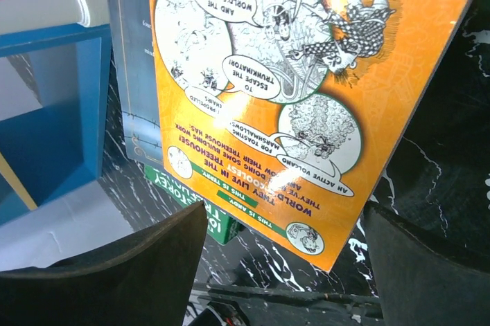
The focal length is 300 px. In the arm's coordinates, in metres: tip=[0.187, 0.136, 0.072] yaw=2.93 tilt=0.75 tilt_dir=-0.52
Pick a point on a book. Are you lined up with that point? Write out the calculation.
Book: at (292, 77)
Where the gripper would land if lowered vertically: (281, 197)
Gap right in the picture ≈ 0.003 m
Gap up in the picture ≈ 0.063 m
Picture right, in the arm's axes = (cos(yaw), sin(yaw)) = (cos(2.93), sin(2.93)) = (-0.978, 0.210)
Picture up, in the arm's axes = (-sin(yaw), cos(yaw)) = (-0.210, -0.978)
Move = gap right * picture right + gap up * picture up = 0.003 * (-0.978, 0.210) + 0.063 * (-0.210, -0.978) = (-0.016, -0.061) m
New position = tip + move = (0.187, 0.136) + (-0.016, -0.061) = (0.171, 0.075) m
Distance to move = sqrt((-0.016)^2 + (-0.061)^2) = 0.063 m
Lined up (within 0.02 m)? 0.063 >= 0.02, so no
